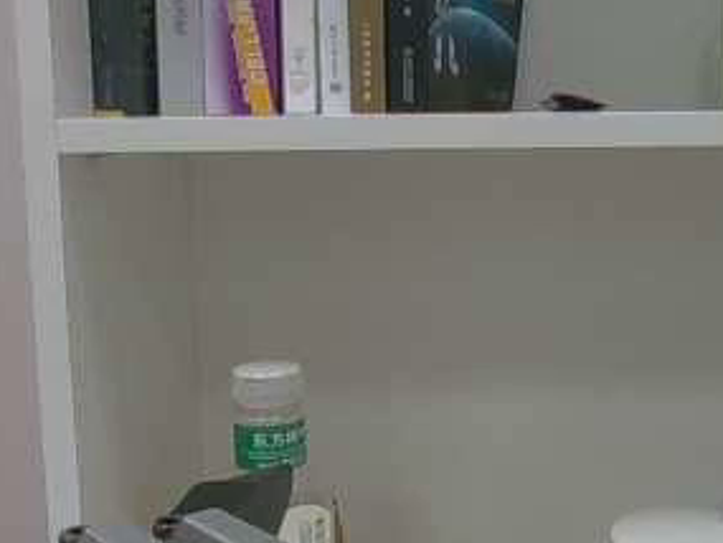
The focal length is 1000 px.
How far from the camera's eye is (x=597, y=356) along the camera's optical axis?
0.762 m

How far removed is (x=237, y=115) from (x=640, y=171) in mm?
318

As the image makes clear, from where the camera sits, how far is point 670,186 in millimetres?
738

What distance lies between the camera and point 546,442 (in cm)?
77.6

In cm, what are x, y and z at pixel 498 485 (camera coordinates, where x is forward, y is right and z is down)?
(78.5, 10.9, 16.9)

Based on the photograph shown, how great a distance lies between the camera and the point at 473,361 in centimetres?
77.4

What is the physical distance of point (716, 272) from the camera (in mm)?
743

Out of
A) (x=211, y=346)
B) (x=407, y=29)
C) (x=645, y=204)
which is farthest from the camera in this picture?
(x=211, y=346)

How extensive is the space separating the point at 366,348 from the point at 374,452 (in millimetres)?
83

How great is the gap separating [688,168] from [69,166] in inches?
16.97

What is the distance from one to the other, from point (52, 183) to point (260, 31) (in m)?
0.141

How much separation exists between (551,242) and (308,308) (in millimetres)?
194

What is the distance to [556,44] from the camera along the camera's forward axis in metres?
0.731

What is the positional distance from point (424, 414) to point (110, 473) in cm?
26.2

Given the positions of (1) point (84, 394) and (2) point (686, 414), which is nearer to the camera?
(1) point (84, 394)

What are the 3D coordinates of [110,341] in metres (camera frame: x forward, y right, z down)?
(0.612, -0.146, 0.041)

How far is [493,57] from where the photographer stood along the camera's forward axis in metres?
0.673

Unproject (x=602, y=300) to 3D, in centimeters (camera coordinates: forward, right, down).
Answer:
(75.6, 18.6, 2.3)

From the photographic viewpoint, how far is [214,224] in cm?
78.1

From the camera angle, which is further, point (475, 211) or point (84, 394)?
point (475, 211)

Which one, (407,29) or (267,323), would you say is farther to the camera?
(267,323)

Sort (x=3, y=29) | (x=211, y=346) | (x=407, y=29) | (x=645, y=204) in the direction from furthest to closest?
(x=211, y=346) → (x=645, y=204) → (x=3, y=29) → (x=407, y=29)

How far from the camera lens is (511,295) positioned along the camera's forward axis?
763mm
